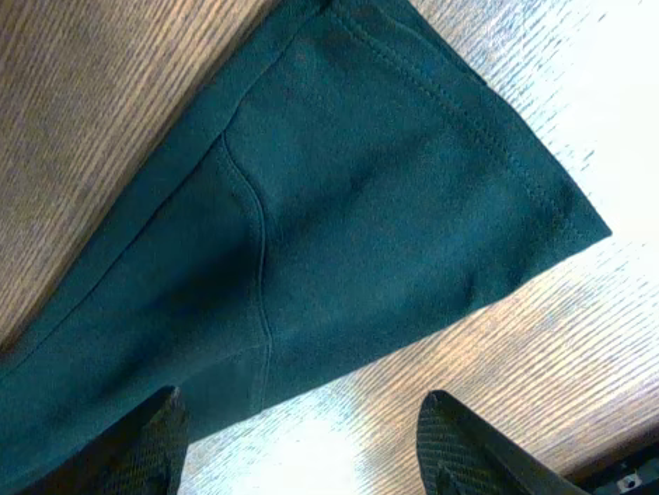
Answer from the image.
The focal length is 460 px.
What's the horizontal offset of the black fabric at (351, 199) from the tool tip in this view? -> right 0.017 m
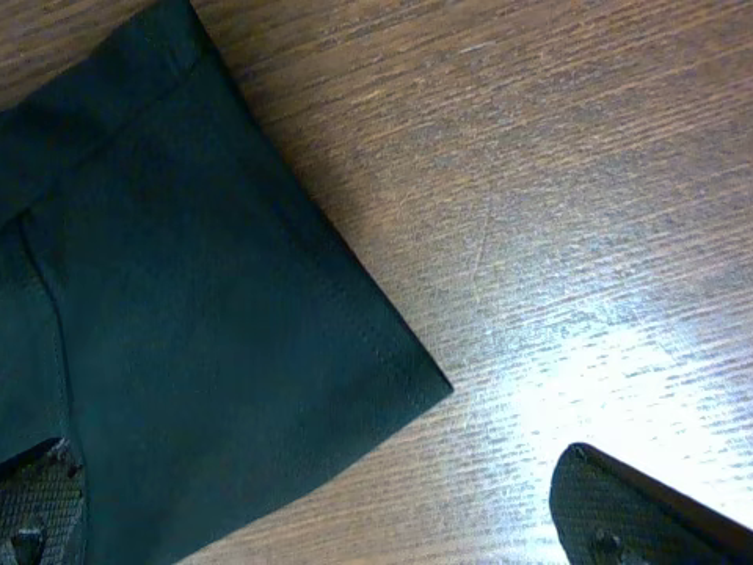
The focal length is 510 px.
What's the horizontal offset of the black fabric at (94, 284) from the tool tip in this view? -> left 0.065 m
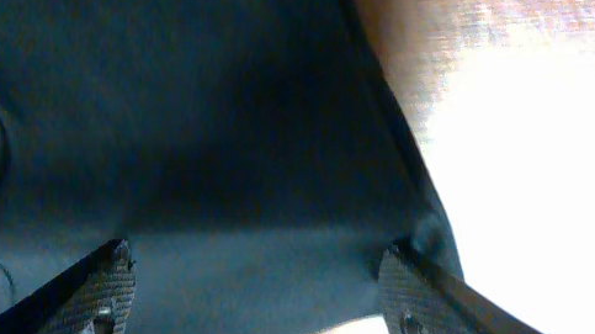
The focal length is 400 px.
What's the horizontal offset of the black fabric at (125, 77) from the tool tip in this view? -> left 0.027 m
